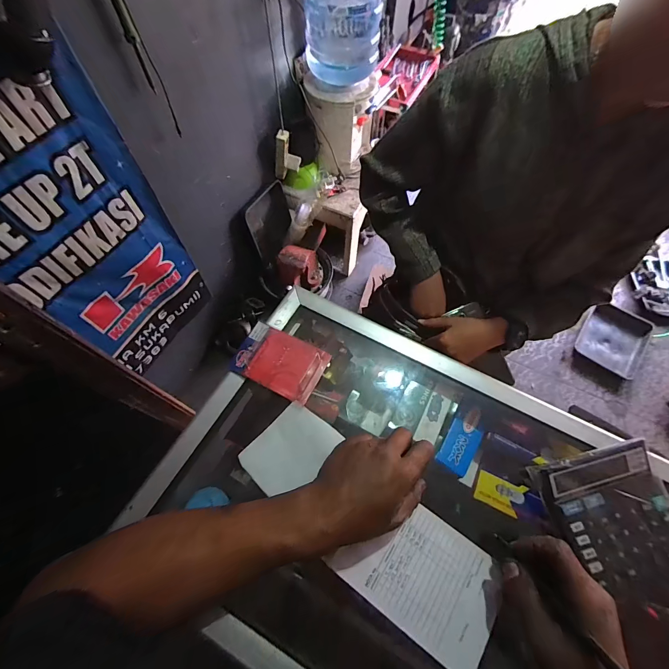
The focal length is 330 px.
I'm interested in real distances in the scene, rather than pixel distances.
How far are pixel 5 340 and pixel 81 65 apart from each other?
0.548m

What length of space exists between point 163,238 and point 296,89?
0.774 m

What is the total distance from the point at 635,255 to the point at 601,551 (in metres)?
0.443

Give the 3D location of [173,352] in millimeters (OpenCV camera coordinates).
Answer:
(-624, 68, 1297)

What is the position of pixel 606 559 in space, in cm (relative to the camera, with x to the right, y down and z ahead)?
(27.1, 22.5, 33.3)

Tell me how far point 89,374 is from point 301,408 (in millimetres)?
535

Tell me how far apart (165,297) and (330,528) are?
41.63 inches

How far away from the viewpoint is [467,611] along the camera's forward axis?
0.325 meters

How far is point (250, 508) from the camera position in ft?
1.024

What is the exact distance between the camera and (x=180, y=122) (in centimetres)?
87.7

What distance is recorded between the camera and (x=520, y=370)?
1.505 meters

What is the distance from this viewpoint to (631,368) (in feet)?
4.848

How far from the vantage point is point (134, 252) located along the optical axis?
0.936 m

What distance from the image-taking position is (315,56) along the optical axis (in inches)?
44.89

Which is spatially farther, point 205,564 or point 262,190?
point 262,190

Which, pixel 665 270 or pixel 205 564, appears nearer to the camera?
pixel 205 564

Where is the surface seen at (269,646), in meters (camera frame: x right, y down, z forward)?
(-0.060, 0.290, 0.310)

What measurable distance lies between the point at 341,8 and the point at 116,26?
67.3 cm

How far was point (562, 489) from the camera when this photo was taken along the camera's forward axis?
35.6 cm

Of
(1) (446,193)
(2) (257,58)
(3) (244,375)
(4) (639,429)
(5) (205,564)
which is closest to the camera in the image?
(5) (205,564)

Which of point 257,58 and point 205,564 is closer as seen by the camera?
point 205,564

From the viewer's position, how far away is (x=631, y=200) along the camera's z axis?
465mm

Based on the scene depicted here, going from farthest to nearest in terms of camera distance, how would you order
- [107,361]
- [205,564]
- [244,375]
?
[107,361] → [244,375] → [205,564]
